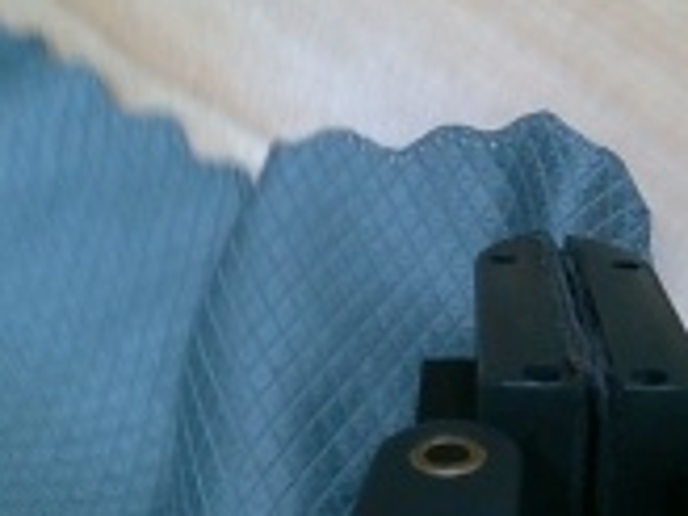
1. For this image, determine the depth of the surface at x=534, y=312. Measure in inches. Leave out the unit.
3.3
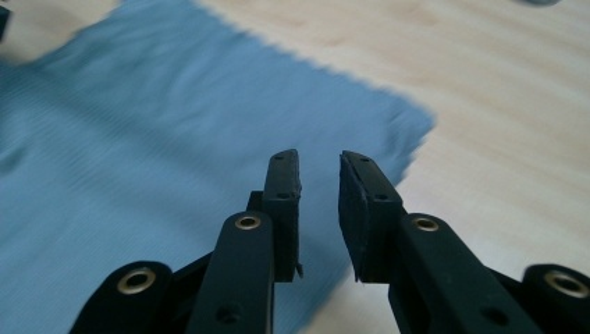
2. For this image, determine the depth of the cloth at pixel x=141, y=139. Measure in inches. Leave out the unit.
6.8
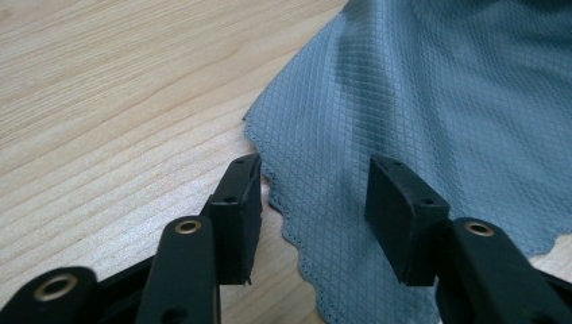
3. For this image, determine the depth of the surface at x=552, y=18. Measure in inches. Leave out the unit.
5.8
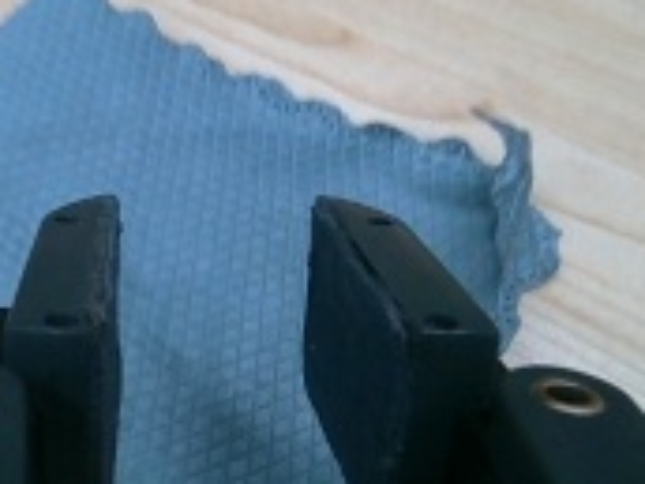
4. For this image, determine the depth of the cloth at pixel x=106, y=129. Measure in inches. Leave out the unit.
6.3
